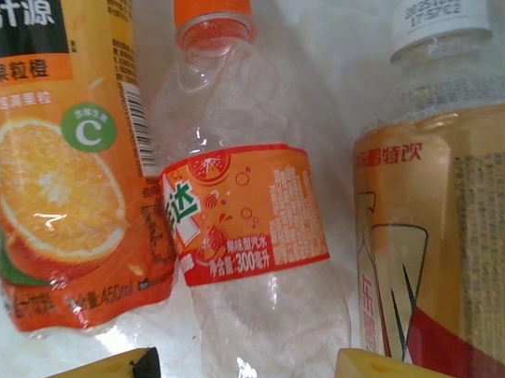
Prompt: From the camera's view, which of left or right makes the statement 'the orange label at <243, 215> lies to the ___ of the brown label at <448, 186>' untrue?
Response: right

Prompt: If the orange label at <243, 215> and the brown label at <448, 186> were packed into a tray keeping their left-to-right order from the photo, which end would the orange label at <243, 215> go in, left or right?
Response: left

